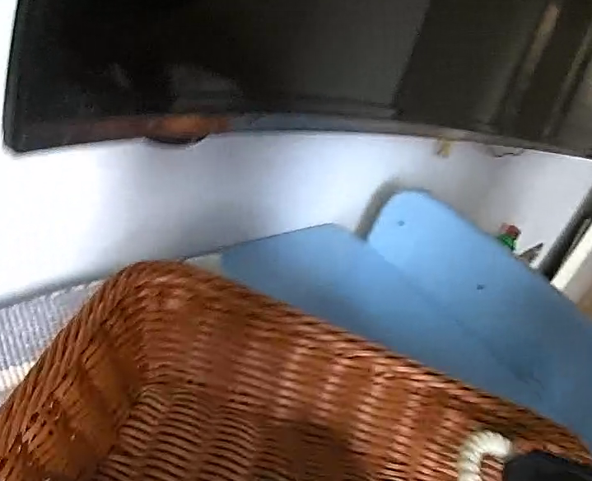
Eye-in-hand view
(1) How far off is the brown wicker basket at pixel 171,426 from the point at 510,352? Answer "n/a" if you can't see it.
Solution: approximately 30.3 cm
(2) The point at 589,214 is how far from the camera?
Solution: approximately 152.6 cm
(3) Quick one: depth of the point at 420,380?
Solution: approximately 25.5 cm
